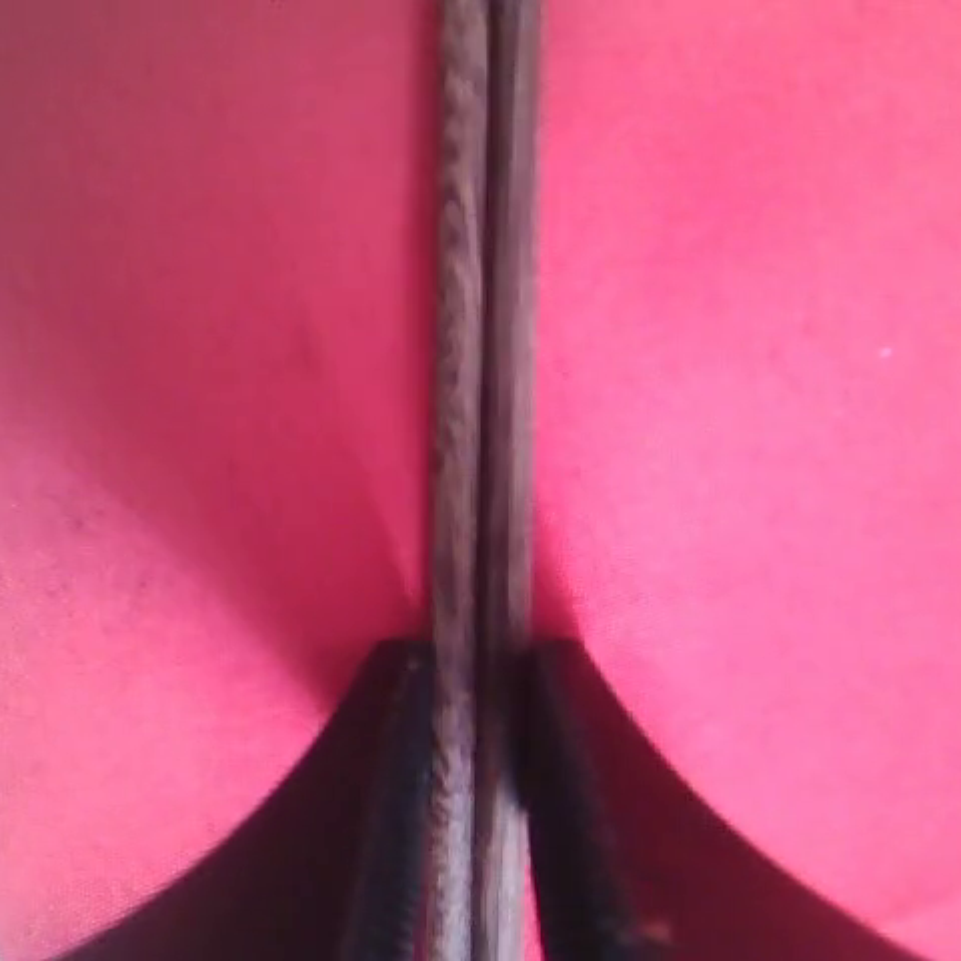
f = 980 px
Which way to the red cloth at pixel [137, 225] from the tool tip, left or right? The red cloth at pixel [137, 225]? left.
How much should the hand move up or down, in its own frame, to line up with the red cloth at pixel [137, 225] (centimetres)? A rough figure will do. 6 cm up.
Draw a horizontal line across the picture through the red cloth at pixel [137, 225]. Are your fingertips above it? No.
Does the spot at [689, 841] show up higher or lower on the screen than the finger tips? The spot at [689, 841] is lower in the image.
